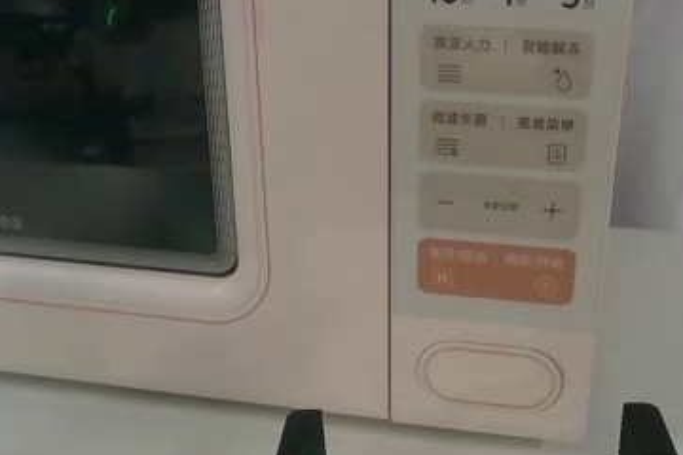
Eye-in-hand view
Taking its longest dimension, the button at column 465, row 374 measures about 0.057 m.
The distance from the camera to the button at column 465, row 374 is 0.296 m.
